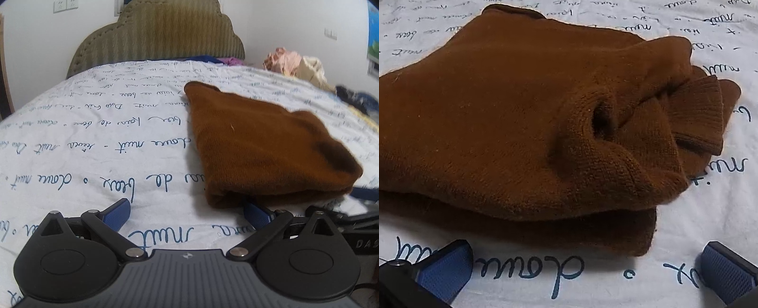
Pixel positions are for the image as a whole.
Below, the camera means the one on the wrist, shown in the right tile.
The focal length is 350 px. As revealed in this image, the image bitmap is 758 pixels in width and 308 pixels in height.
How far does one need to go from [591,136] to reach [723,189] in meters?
0.09

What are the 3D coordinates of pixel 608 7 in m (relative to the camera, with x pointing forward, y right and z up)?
(0.481, 0.058, 0.218)

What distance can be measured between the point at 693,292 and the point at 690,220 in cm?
3.7

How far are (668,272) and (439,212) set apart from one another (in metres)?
0.10

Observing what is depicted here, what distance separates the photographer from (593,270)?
0.13m

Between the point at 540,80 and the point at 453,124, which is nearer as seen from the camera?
the point at 453,124

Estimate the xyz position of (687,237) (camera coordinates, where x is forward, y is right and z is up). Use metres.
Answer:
(0.139, 0.050, -0.036)

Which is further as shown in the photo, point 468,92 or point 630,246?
point 468,92

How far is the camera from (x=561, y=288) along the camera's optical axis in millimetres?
125

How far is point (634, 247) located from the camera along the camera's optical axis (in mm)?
125

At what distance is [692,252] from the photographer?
132 millimetres

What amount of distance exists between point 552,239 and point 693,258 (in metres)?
0.06

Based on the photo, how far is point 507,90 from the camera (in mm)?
183

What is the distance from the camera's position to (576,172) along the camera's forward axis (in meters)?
0.11

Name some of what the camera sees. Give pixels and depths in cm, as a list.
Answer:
- ribbed cuff [704,111]: 18.6 cm
- sweater [499,117]: 16.7 cm

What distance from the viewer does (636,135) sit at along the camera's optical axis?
0.471 feet

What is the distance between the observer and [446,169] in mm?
133

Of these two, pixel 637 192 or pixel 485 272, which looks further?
pixel 485 272
